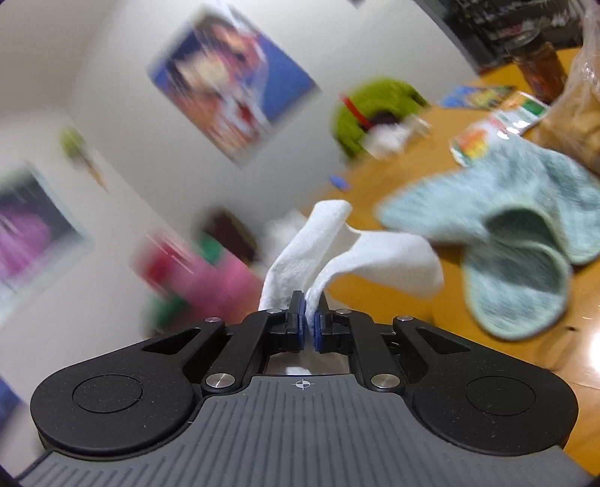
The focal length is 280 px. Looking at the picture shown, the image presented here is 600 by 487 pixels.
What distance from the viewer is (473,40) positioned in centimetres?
244.6

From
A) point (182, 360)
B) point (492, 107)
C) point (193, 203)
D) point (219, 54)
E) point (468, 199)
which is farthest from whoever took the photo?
point (193, 203)

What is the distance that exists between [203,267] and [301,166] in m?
1.831

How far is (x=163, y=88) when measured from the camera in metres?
1.736

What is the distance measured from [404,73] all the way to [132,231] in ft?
7.320

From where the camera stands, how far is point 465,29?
2409 millimetres

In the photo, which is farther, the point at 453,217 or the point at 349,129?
the point at 349,129

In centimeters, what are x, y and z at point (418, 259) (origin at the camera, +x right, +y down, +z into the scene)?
(6.0, 1.0, 14.4)

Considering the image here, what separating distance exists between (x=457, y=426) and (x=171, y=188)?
7.830 ft

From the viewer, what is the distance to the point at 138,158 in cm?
198.6

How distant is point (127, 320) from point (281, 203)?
1.357 meters

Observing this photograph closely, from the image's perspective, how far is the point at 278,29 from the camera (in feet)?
4.841

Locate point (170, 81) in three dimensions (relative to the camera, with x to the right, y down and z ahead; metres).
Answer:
(-1.061, -1.235, 1.710)

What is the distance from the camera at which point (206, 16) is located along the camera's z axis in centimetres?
146.0

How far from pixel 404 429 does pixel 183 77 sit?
2.296m

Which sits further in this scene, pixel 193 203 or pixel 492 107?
pixel 193 203

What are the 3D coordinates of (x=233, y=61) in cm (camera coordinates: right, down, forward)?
(-52.0, -125.4, 161.9)

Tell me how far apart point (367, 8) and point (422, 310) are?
1.949 metres

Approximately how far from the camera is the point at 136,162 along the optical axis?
6.557 ft

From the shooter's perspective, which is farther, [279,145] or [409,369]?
[279,145]

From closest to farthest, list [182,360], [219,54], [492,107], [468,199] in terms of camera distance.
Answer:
[182,360]
[468,199]
[492,107]
[219,54]

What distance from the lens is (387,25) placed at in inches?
53.72

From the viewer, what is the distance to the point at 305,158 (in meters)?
1.882
